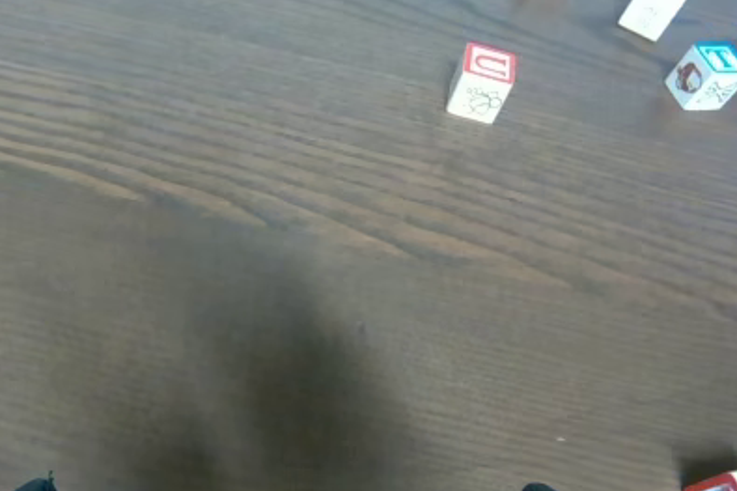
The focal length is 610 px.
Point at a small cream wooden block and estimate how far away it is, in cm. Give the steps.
Location: (484, 77)
Opposite edges: (471, 117), (494, 48)
Apparent size = √((494 − 471)² + (117 − 48)²) = 73 px
Real size ≈ 4.0 cm
Distance from the camera = focal length × real size / apparent size = 610 × 4.0 / 73 = 33.4 cm
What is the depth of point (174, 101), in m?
0.342
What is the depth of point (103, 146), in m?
0.318
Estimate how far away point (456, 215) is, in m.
0.324
